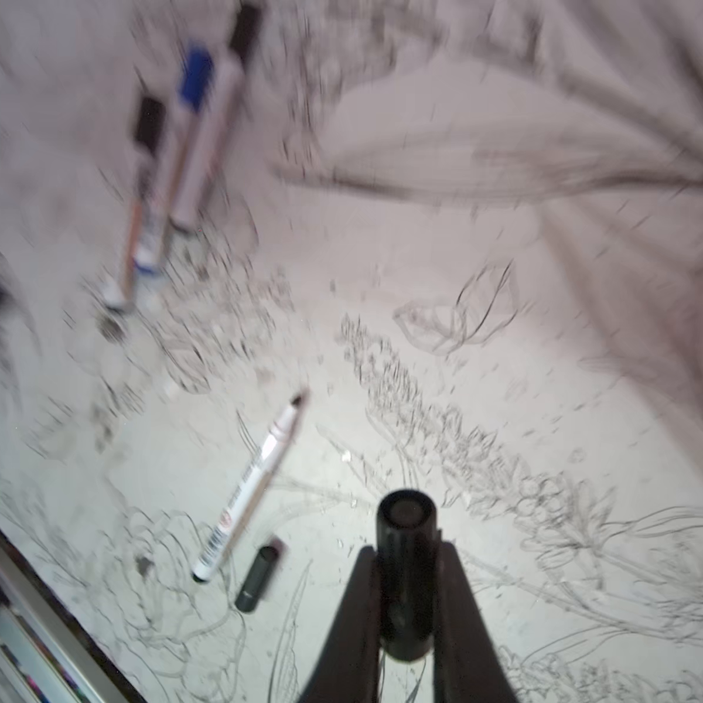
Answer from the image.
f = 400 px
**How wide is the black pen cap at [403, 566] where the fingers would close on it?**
around 1.2 cm

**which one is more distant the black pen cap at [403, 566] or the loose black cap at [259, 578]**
the loose black cap

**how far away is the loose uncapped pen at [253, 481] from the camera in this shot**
around 22.6 cm

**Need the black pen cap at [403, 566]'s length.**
around 3.6 cm

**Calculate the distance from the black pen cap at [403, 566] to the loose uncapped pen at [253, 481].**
around 17.1 cm

